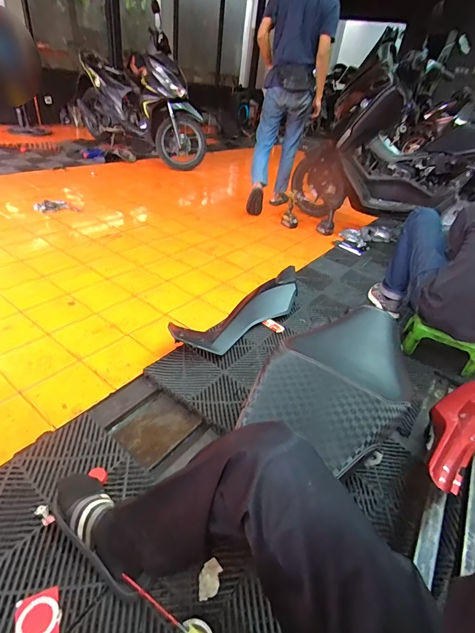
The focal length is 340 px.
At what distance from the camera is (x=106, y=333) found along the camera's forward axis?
4.315ft

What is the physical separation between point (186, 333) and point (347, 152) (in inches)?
77.58

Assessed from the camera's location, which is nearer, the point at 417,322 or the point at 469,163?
the point at 417,322

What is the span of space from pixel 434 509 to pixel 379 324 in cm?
45.1

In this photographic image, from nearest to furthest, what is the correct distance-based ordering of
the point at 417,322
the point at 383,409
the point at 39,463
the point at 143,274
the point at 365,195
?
the point at 383,409 → the point at 39,463 → the point at 417,322 → the point at 143,274 → the point at 365,195

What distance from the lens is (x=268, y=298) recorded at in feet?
5.169

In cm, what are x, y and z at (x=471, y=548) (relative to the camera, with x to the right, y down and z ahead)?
(45.5, 45.2, 66.3)

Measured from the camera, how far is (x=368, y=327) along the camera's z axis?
907mm

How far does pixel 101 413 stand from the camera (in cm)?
101.6

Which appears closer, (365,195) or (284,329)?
(284,329)

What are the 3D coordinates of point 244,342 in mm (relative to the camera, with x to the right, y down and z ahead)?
(27, 102, 1363)

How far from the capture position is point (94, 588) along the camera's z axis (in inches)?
26.80

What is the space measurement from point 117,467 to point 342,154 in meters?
2.410

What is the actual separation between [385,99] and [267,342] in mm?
1888

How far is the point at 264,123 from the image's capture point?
2579mm

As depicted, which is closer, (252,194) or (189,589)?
(189,589)

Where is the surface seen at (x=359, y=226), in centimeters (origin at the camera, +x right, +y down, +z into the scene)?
(97.2, -71.7, 271.8)

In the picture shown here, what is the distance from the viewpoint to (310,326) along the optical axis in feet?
4.976

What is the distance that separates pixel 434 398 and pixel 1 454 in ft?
4.509

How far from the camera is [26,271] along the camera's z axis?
1.602 meters

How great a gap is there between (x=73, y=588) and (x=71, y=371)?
2.029ft

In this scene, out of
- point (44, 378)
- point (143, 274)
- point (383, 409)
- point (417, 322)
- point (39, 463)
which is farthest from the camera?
point (143, 274)

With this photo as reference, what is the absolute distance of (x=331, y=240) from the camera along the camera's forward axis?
7.900ft
